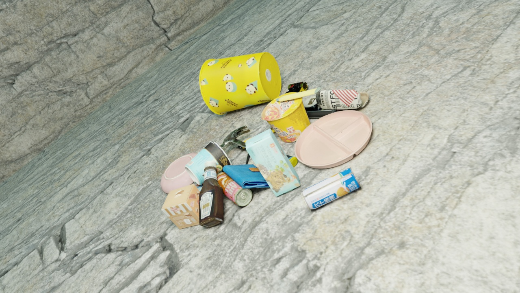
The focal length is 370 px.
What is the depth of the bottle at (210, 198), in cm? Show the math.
Opposite edges: (211, 161), (211, 227)
Actual size ≈ 19.1 cm
Apparent size = 227 - 161 = 66 px
Depth = focal length * actual size / apparent size = 370 * 19.1 / 66 = 107.1 cm
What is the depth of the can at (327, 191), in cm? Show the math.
Opposite edges: (305, 200), (355, 177)
Actual size ≈ 13.2 cm
Apparent size = sqrt((355 - 305)^2 + (200 - 177)^2) = 55 px
Depth = focal length * actual size / apparent size = 370 * 13.2 / 55 = 88.8 cm
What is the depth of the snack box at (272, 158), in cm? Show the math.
Opposite edges: (256, 135), (289, 191)
Actual size ≈ 17.2 cm
Apparent size = sqrt((289 - 256)^2 + (191 - 135)^2) = 65 px
Depth = focal length * actual size / apparent size = 370 * 17.2 / 65 = 97.9 cm
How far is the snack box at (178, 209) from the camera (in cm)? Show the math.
Opposite edges: (181, 187), (181, 229)
Actual size ≈ 12.2 cm
Apparent size = 229 - 187 = 42 px
Depth = focal length * actual size / apparent size = 370 * 12.2 / 42 = 107.5 cm
